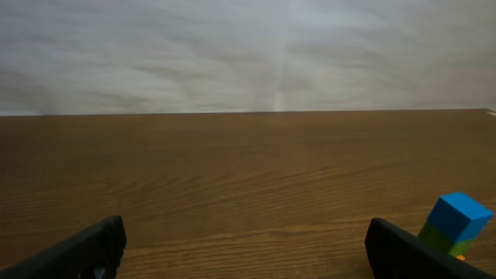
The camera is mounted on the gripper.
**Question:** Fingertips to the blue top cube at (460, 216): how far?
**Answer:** 223 millimeters

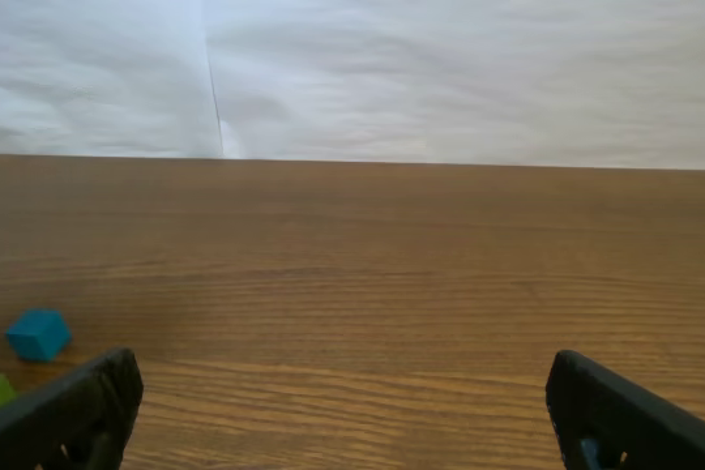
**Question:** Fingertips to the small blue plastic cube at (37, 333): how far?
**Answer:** 311 millimeters

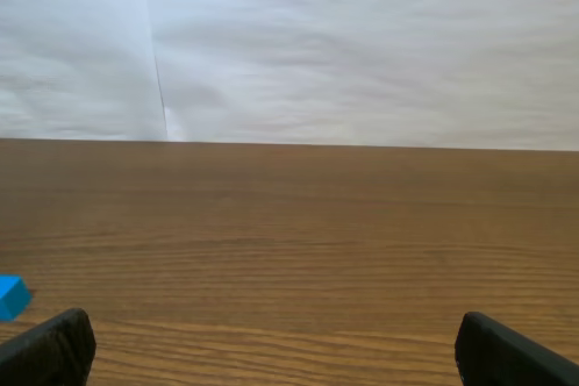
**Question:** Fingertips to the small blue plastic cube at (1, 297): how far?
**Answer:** 310 millimeters

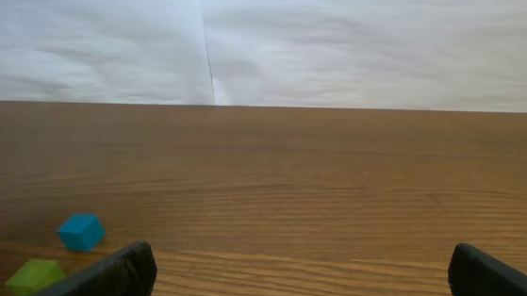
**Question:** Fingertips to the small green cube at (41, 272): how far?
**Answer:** 286 millimeters

